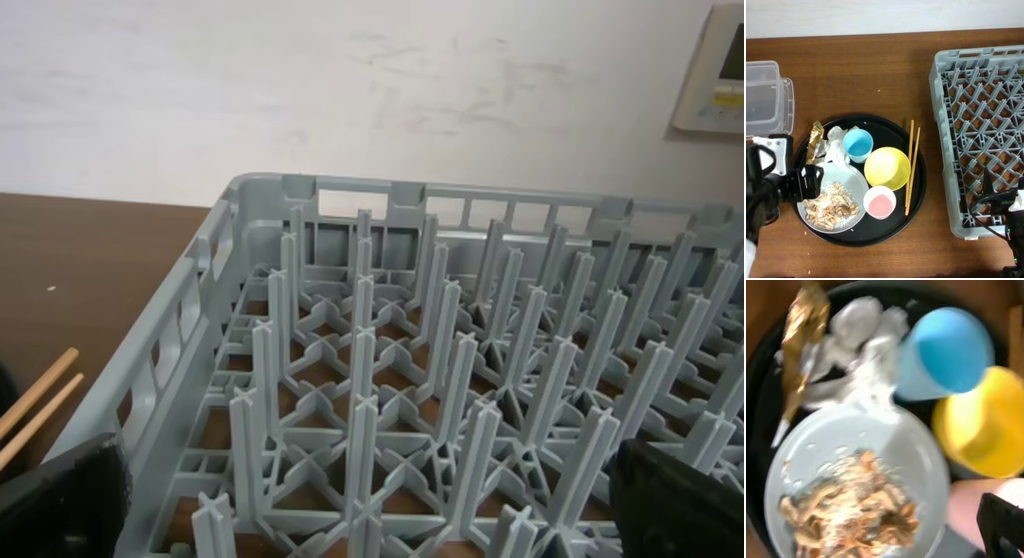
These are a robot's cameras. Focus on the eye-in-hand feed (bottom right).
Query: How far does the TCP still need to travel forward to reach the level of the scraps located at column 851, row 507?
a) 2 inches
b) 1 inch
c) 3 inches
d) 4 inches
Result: d)
